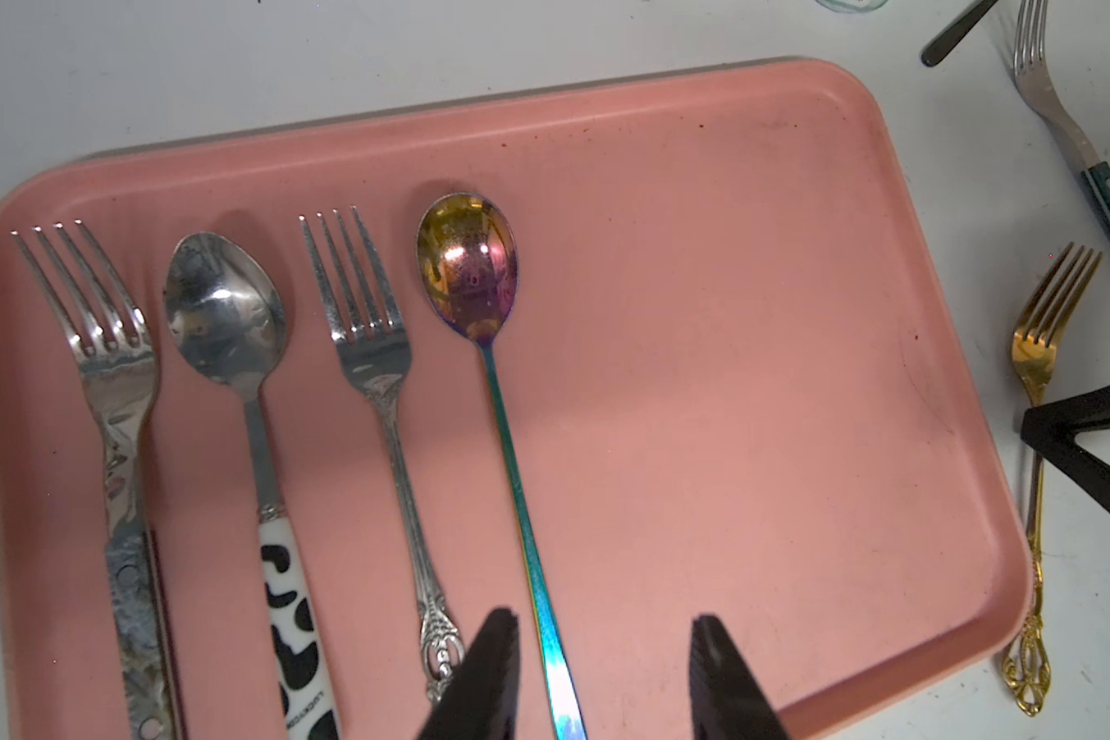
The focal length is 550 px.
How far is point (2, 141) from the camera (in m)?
0.213
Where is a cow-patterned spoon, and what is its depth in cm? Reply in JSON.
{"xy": [222, 303], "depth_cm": 19.9}
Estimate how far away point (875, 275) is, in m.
0.276
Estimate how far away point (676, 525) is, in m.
0.233
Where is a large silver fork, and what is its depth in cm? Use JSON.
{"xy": [107, 338], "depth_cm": 20.2}
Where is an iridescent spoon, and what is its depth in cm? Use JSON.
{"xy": [463, 232], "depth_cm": 21.3}
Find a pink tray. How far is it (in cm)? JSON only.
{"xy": [764, 471], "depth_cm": 24.5}
